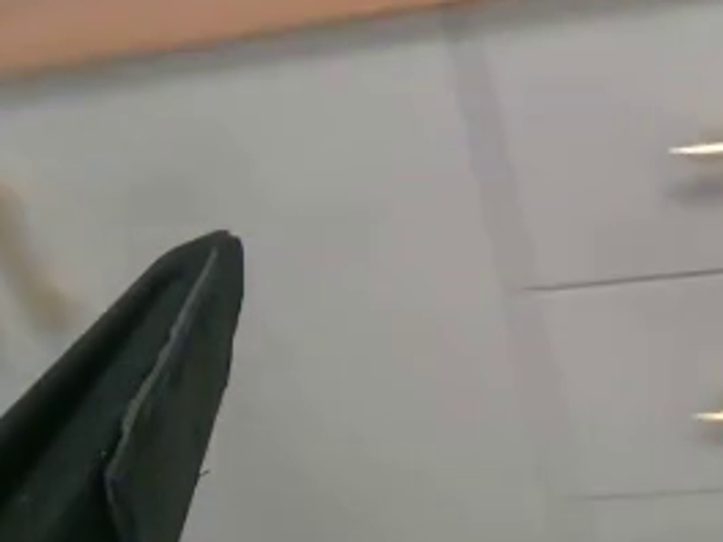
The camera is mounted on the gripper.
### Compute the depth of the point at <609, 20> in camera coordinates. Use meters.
0.508 m

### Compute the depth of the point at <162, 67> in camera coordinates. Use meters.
0.598 m

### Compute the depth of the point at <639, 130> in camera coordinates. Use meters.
0.543 m

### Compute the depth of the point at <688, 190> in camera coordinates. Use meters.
0.558 m

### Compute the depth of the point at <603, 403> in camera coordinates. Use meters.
0.677 m

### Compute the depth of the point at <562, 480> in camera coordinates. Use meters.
0.736 m

